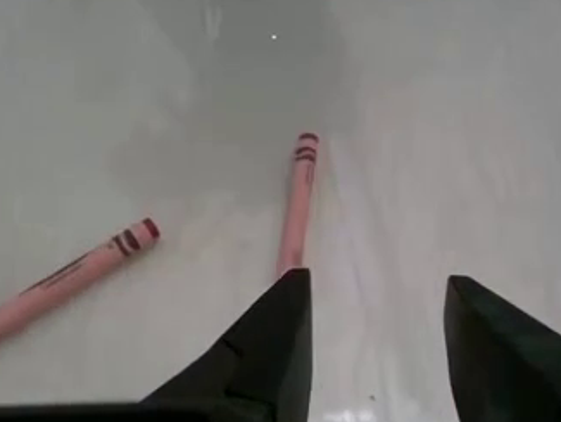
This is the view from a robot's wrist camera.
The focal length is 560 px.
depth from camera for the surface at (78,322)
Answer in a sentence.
It's about 197 mm away.
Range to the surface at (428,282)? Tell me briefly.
214 mm or so.
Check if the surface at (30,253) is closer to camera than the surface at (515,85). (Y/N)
Y.
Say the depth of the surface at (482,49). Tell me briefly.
282 mm or so.
